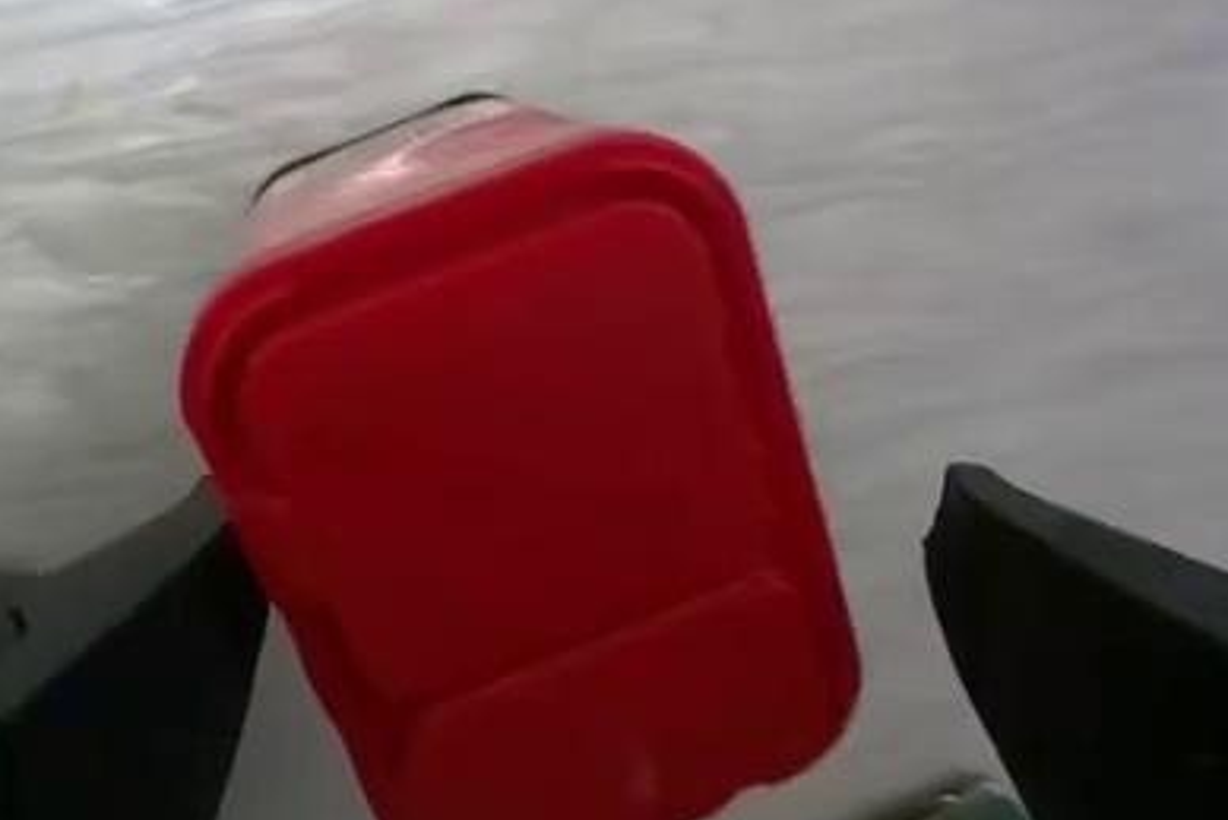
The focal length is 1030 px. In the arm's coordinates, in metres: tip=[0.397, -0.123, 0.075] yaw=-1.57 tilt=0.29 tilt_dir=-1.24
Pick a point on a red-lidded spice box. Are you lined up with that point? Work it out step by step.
Red-lidded spice box: at (526, 511)
Going straight down, the gripper lands at: (597, 524)
Gap right in the picture ≈ -0.014 m
Gap up in the picture ≈ 0.011 m
Picture right, in the arm's axes = (cos(yaw), sin(yaw)) = (cos(-1.57), sin(-1.57)) = (0.001, -1.000)
Picture up, in the arm's axes = (-sin(yaw), cos(yaw)) = (1.000, 0.001)
Move = gap right × picture right + gap up × picture up = -0.014 × (0.001, -1.000) + 0.011 × (1.000, 0.001) = (0.011, 0.014) m
Goal = tip + move = (0.397, -0.123) + (0.011, 0.014) = (0.408, -0.109) m
Length of the move = √(0.011² + 0.014²) = 0.018 m
Lined up (within 0.02 m)? 0.018 < 0.02, so yes
